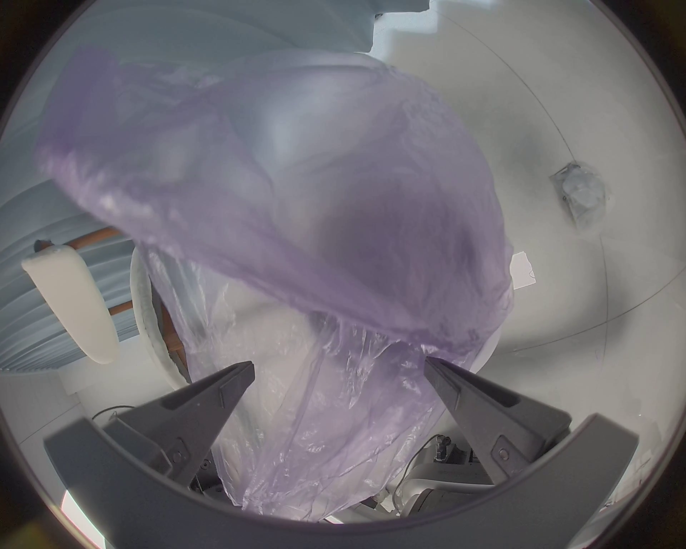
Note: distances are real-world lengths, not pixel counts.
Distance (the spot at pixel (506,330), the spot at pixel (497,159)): 30 centimetres
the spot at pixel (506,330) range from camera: 26 centimetres
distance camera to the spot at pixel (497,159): 22 centimetres
